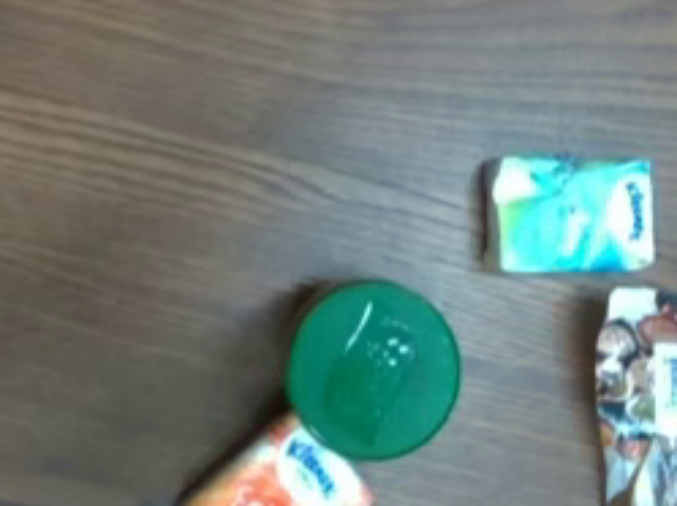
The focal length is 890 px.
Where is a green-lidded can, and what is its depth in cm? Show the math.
Pixel: (373, 365)
Edge pixels: (372, 281), (372, 458)
Size in the image = 458 - 281 = 177 px
Real size ~ 6.4 cm
Distance = focal length * real size / size in the image = 890 * 6.4 / 177 = 32.2 cm
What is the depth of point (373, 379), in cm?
32.2
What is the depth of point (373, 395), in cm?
32.2
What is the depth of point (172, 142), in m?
0.409
